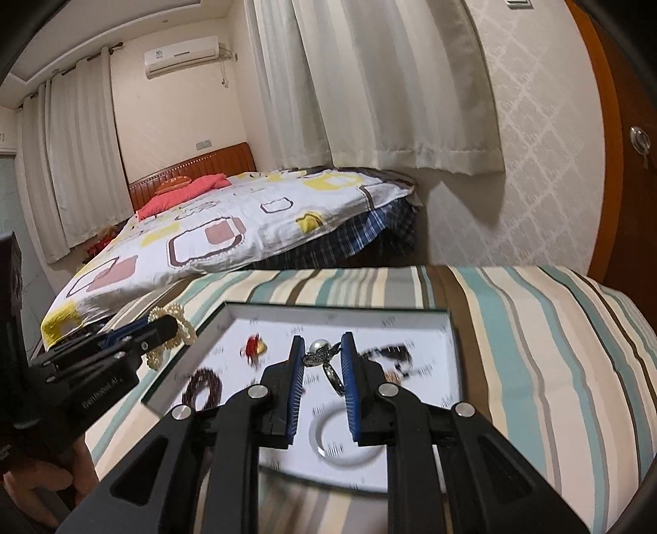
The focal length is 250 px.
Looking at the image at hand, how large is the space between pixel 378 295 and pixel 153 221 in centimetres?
168.2

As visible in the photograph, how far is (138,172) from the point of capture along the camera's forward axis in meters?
1.918

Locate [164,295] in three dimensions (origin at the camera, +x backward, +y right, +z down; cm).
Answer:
(-53.7, -38.6, 3.4)

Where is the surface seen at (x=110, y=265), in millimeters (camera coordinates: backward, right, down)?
(-673, -759, -56)

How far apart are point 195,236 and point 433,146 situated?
2.802 feet

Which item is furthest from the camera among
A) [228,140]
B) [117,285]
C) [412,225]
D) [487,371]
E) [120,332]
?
[228,140]

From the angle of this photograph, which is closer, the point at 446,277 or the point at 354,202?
the point at 446,277

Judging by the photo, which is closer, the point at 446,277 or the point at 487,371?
the point at 487,371

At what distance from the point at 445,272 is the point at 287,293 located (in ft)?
0.922

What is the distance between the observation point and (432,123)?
0.641 metres

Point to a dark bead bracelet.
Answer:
[201,384]

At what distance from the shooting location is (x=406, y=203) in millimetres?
932

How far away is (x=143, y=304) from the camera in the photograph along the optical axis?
0.506 meters

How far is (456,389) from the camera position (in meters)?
0.196

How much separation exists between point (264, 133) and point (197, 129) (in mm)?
828

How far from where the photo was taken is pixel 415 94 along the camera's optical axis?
628 millimetres

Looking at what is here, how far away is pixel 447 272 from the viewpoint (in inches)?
16.19

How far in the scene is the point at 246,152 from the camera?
2.426 metres

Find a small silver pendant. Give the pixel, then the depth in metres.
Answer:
(318,355), 0.129 metres
